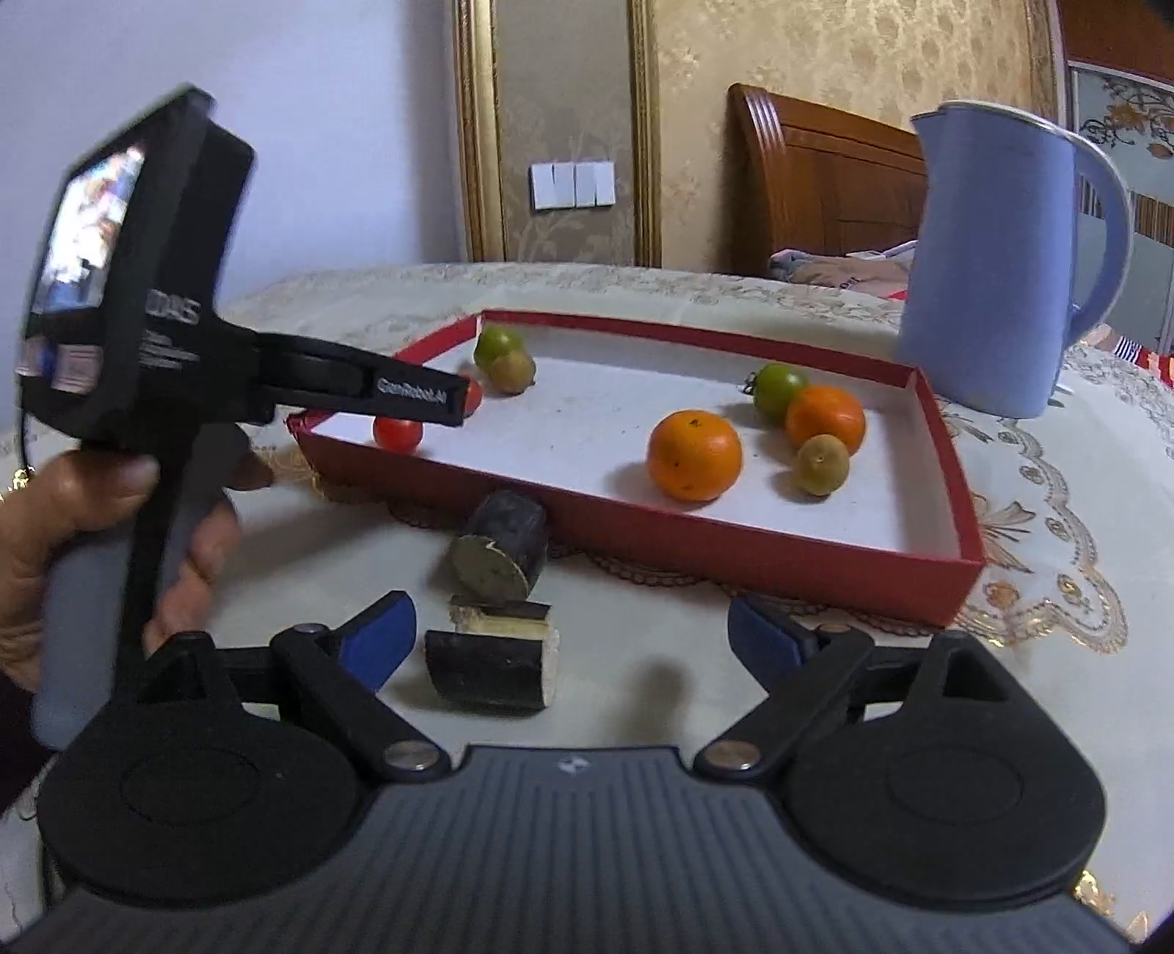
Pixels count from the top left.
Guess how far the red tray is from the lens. 21.3 cm.
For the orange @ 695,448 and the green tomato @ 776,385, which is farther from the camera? The green tomato.
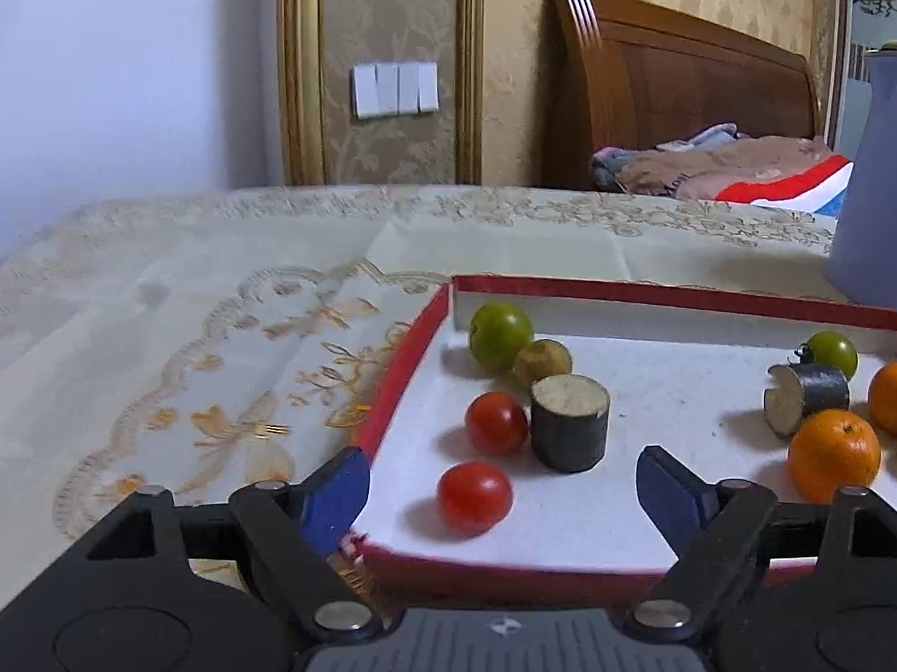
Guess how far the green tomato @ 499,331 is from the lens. 27.2 cm.
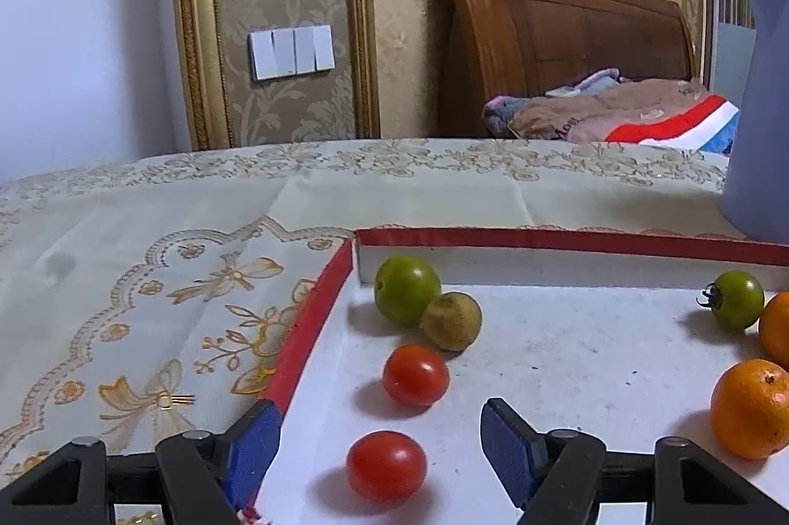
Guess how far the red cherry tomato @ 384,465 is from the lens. 16.0 cm.
